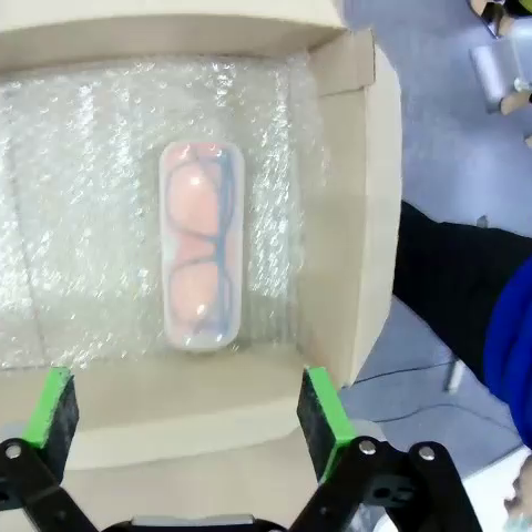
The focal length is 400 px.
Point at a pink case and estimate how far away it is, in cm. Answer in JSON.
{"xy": [203, 263], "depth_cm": 29.1}
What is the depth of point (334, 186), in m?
0.26
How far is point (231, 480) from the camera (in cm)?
40.1
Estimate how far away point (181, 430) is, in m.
0.26
